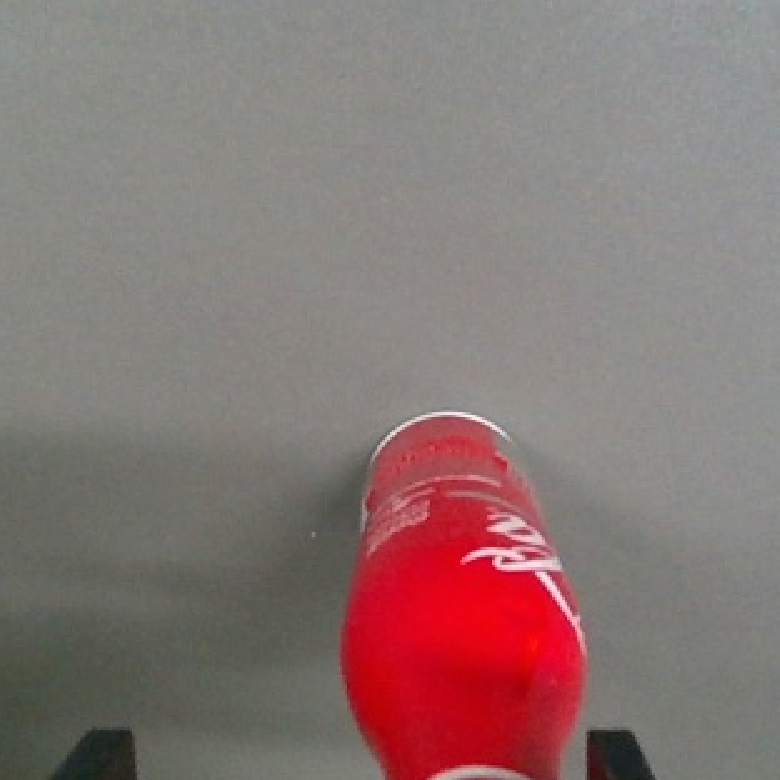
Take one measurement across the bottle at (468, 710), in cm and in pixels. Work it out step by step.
Actual size ≈ 4.5 cm
Endpoints: (353, 710), (578, 710)
Size in pixels = 578 - 353 = 225 px
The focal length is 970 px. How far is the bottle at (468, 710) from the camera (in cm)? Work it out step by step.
Depth = focal length · actual size / size in pixels = 970 · 4.5 / 225 = 19.4 cm
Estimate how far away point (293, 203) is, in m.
0.285
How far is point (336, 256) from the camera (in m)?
0.289
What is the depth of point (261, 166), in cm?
28.2
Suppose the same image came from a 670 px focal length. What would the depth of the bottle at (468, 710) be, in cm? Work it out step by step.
Depth = focal length · actual size / size in pixels = 670 · 4.5 / 225 = 13.4 cm
